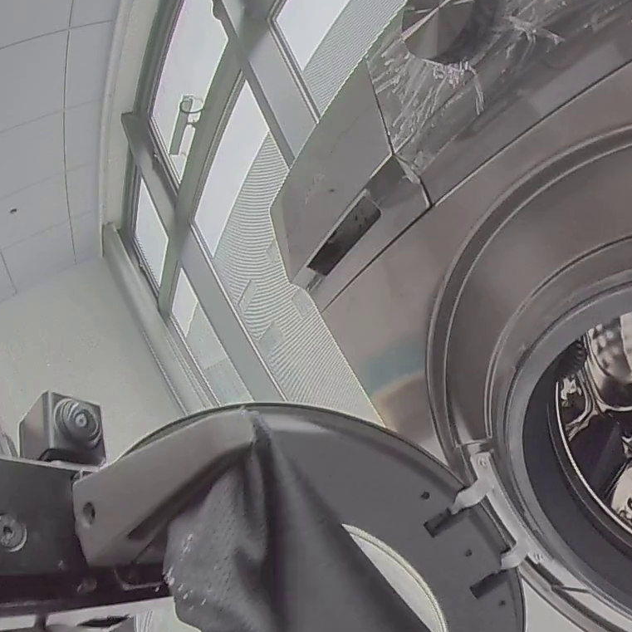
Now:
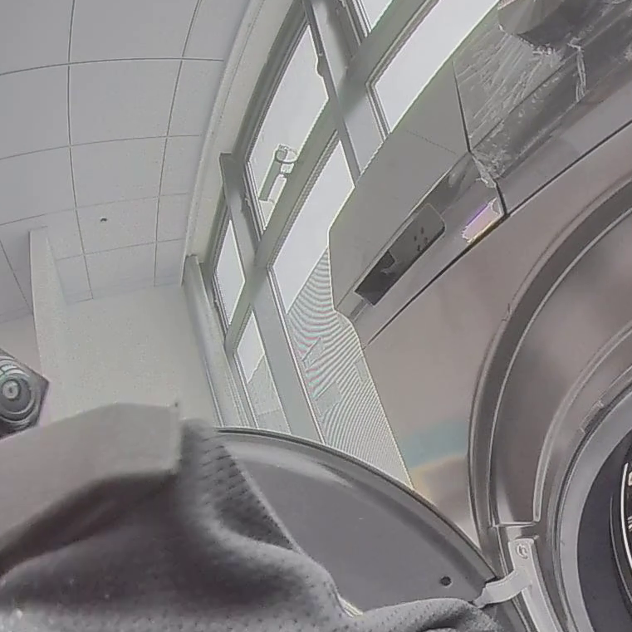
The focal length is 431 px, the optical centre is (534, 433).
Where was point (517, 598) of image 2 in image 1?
[484, 501]
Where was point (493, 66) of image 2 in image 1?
[404, 78]
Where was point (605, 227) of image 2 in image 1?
[511, 214]
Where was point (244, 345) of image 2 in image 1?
[178, 304]
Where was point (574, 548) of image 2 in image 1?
[521, 455]
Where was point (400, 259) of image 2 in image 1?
[345, 237]
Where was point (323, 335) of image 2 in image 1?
[254, 276]
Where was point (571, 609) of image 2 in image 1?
[527, 503]
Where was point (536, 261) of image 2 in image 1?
[461, 241]
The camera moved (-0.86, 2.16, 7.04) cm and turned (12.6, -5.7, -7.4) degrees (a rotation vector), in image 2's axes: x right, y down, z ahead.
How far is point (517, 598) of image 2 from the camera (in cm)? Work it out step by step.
Same point in image 1: (484, 501)
Lens distortion: small
Corrected for the turn = (484, 501) rotated by (-12.6, 5.7, 7.4) degrees = (510, 597)
Parallax in x = 510 - 517 = -7 px, too small to triangulate
Depth: about 30.9 cm
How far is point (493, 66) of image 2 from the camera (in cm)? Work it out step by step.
Same point in image 1: (404, 78)
Lens distortion: too large to triangulate
Depth: about 18.1 cm
